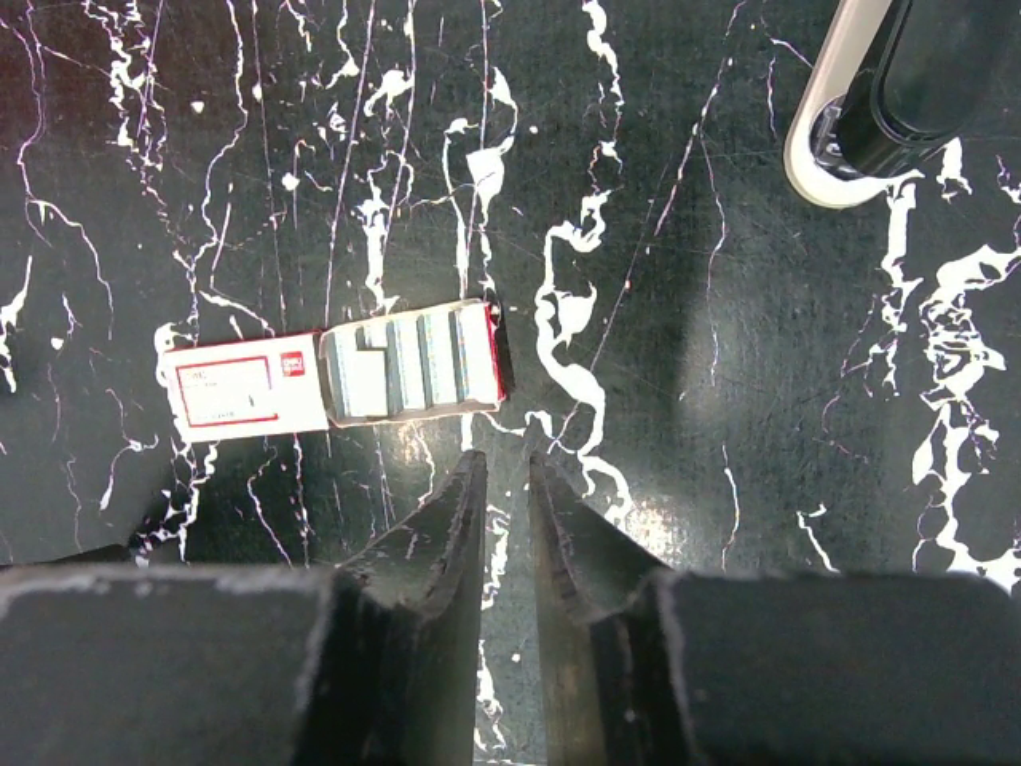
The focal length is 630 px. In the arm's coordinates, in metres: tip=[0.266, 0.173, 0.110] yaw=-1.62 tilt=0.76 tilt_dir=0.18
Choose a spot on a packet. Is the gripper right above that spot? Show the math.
Packet: at (256, 386)
Spot straight below the gripper: (565, 406)
Gap right in the image ≈ -0.123 m
Gap up in the image ≈ 0.007 m
Image right, in the arm's axes = (cos(yaw), sin(yaw)) = (cos(-1.62), sin(-1.62)) = (-0.049, -0.999)
Image up, in the arm's axes = (-sin(yaw), cos(yaw)) = (0.999, -0.049)
Move = gap right × image right + gap up × image up = -0.123 × (-0.049, -0.999) + 0.007 × (0.999, -0.049) = (0.013, 0.123) m
New position = tip + move = (0.266, 0.173) + (0.013, 0.123) = (0.279, 0.296) m
Length of the move = √(0.013² + 0.123²) = 0.124 m
Lined up (within 0.02 m)? 0.124 ≥ 0.02, so no
